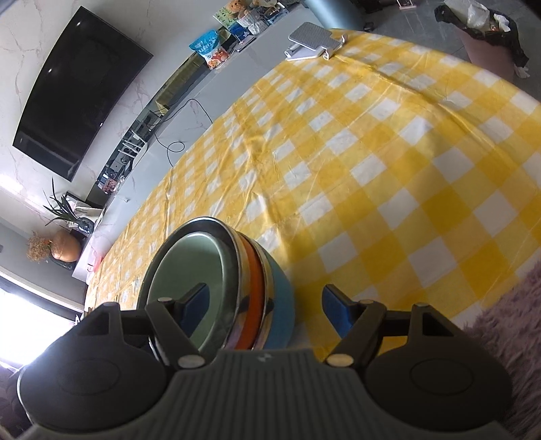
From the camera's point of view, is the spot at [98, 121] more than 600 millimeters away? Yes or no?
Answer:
yes
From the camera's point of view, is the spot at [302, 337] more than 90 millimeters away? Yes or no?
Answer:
yes
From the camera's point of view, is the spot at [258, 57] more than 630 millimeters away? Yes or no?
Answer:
yes
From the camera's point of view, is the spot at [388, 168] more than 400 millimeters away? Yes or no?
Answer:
no
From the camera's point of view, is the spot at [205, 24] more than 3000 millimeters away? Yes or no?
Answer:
no
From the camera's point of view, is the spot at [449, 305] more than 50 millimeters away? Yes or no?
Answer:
yes
